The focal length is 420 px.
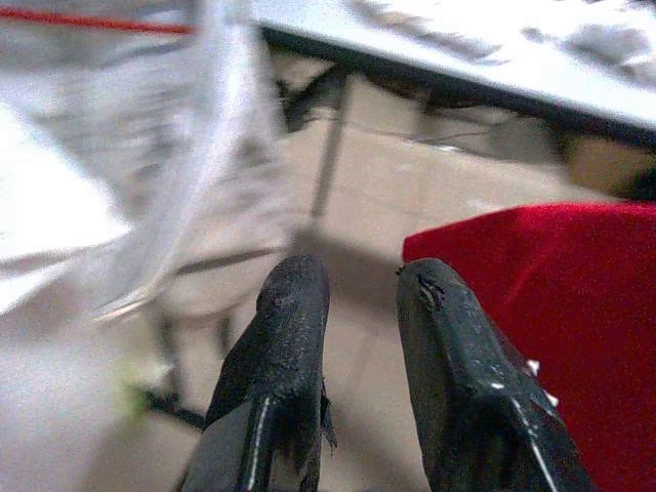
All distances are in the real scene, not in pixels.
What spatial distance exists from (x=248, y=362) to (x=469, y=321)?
0.036 metres

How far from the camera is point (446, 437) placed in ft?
0.207

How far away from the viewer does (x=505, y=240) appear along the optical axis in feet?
0.949

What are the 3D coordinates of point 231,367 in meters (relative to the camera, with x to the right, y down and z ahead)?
(-0.016, 0.018, 0.064)

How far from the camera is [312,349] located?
0.067 m

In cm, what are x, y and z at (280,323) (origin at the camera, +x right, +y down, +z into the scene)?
(-0.9, 1.2, 6.9)

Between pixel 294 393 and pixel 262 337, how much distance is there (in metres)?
0.011

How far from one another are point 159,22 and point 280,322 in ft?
0.887

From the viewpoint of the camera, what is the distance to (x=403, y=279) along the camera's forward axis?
94 mm

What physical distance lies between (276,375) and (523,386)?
0.115 ft

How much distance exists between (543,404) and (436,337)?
18 millimetres

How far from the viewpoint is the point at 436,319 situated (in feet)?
0.230

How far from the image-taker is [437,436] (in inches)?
2.61

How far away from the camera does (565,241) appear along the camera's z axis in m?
0.266

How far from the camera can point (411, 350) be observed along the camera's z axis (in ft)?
0.273

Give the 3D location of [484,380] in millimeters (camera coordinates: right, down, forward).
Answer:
(21, 19, 59)

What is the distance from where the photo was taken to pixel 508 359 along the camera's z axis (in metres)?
0.064
